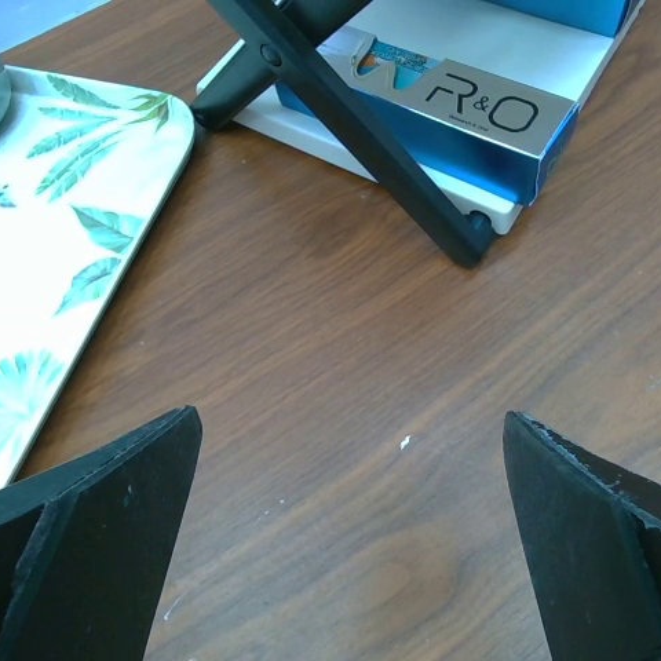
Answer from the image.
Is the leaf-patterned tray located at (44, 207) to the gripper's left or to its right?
left
